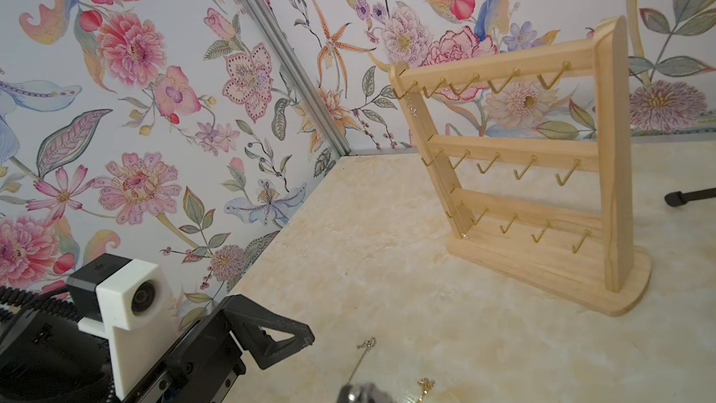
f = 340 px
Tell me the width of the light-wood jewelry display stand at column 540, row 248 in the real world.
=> About 22.6 centimetres.
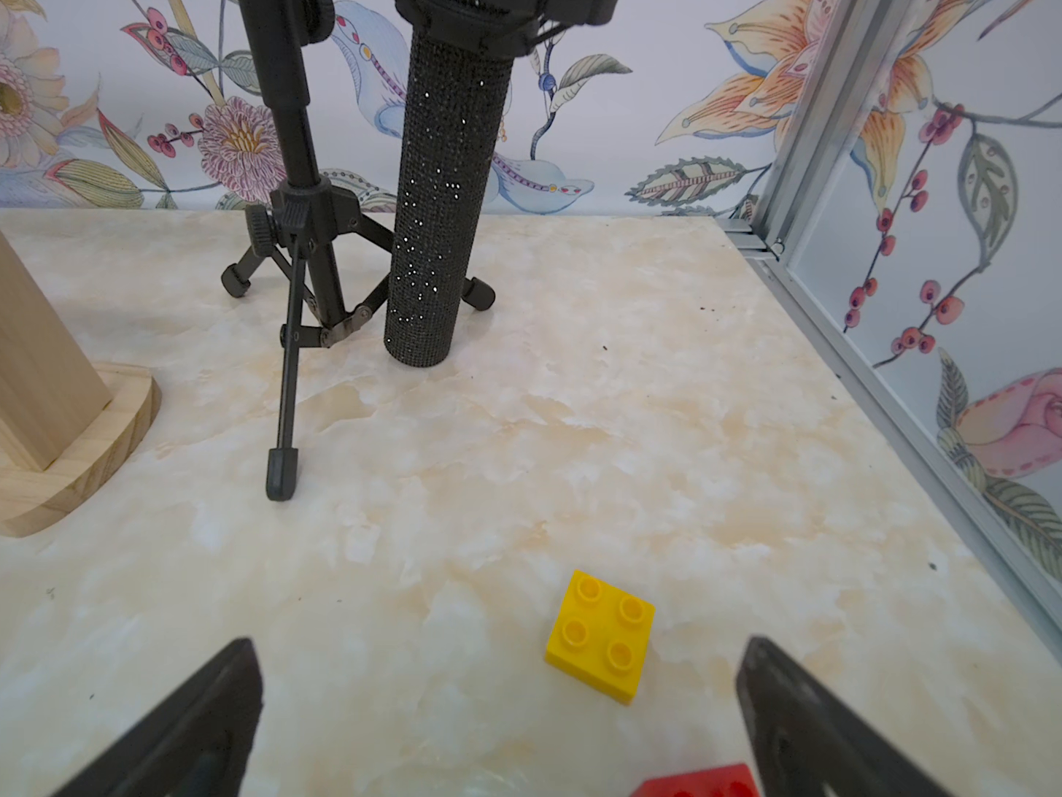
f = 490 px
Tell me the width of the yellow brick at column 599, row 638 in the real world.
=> About 3.2 centimetres.
